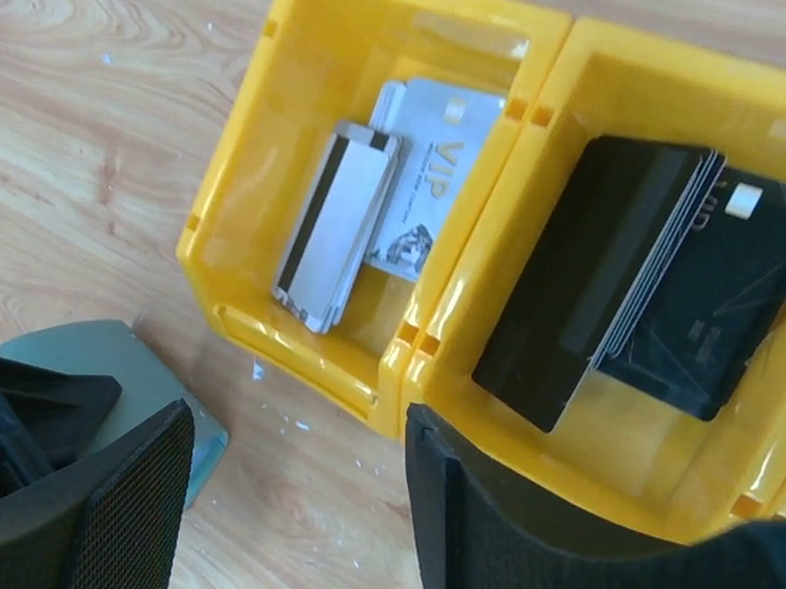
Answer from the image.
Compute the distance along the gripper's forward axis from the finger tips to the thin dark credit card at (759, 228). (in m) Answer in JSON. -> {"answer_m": 0.097}
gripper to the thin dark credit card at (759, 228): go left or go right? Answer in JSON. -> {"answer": "right"}
